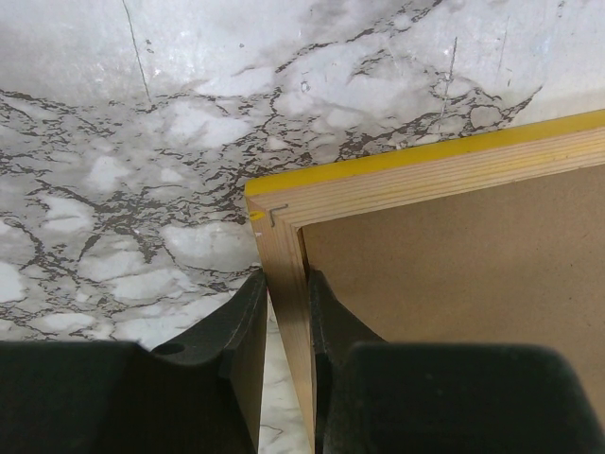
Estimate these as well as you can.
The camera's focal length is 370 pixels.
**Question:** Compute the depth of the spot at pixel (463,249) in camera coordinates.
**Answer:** Looks like 0.154 metres.

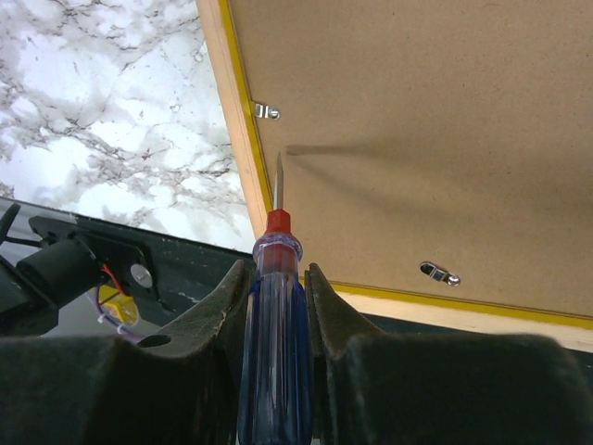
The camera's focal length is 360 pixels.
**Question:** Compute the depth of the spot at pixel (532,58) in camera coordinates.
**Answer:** Looks like 0.149 metres.

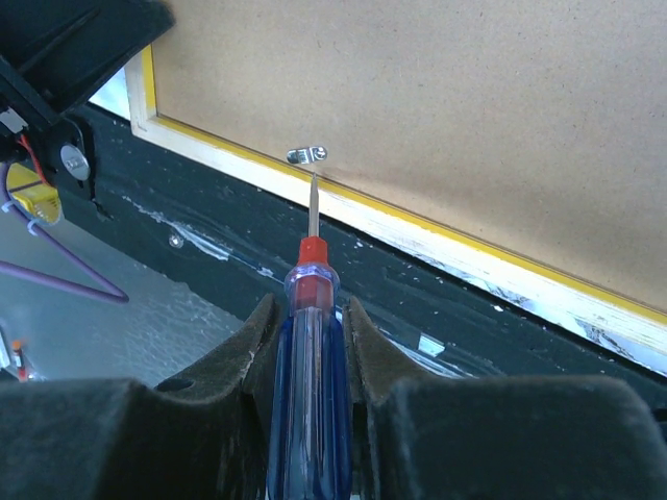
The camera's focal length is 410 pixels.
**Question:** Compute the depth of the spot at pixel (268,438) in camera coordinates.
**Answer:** Looks like 0.089 metres.

